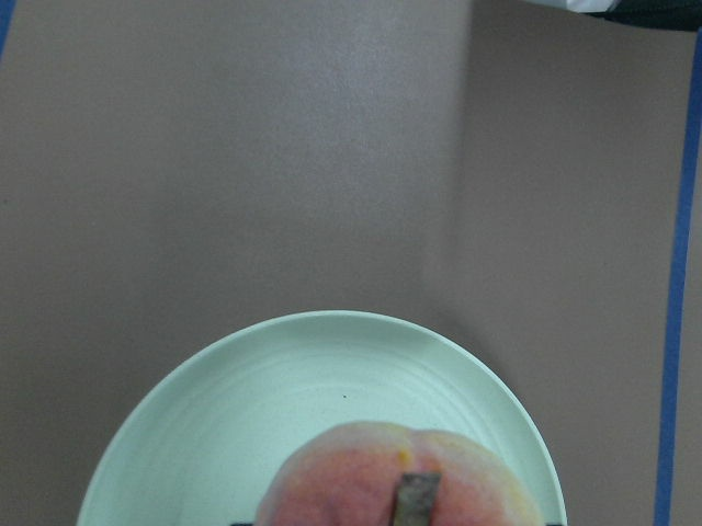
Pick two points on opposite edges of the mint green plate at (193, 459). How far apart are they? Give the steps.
Physical span ≈ 19.7 cm
Opposite edges: (127, 419), (528, 417)
Apparent span = √((528 - 127)² + (419 - 417)²) = 401 px
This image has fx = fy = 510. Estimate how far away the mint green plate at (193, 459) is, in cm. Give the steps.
Distance = focal length · physical span / apparent span = 510 · 19.7 / 401 = 25.1 cm
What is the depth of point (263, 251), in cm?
28.2
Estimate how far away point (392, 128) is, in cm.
30.0
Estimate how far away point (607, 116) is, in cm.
31.9
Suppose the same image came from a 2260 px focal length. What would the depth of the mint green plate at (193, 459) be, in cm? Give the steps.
Distance = focal length · physical span / apparent span = 2260 · 19.7 / 401 = 111.0 cm
